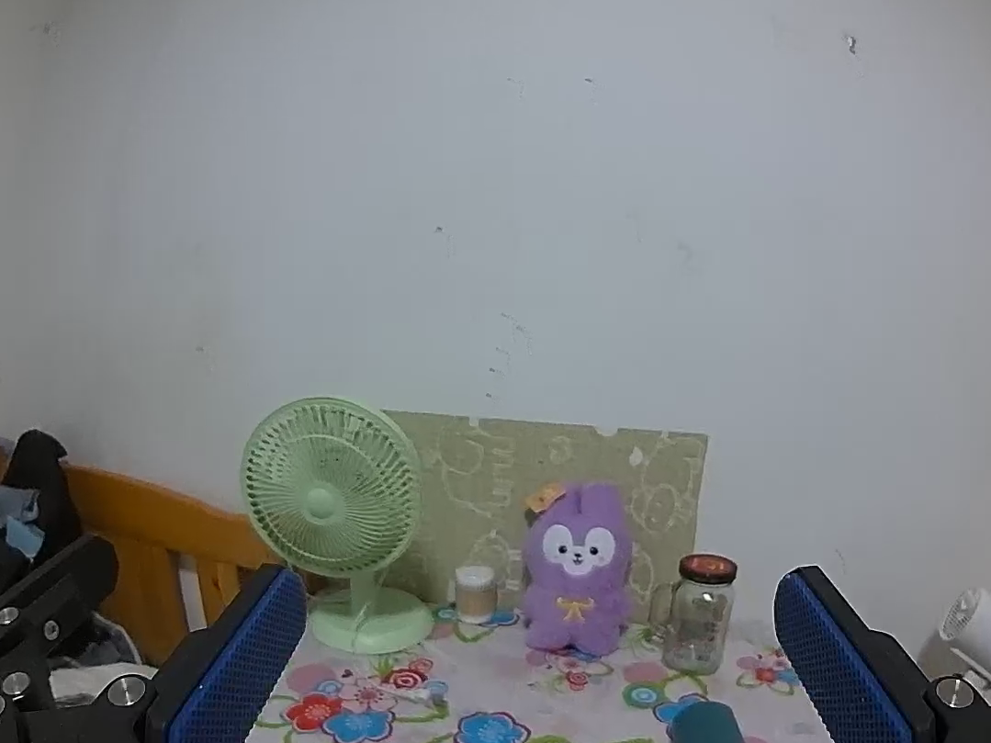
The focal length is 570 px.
Between the pale green desk fan and the purple plush rabbit, the nearer to the camera turns out to be the pale green desk fan.
To fit around the purple plush rabbit, the fingers should spread 13.6 cm.
End to end, the purple plush rabbit spans about 22.5 cm.
The dark lid has a depth from the camera of 63.2 cm.
The small round swab box near (x=476, y=593) and the dark lid near (x=708, y=568) sit about 31.6 cm from each other.
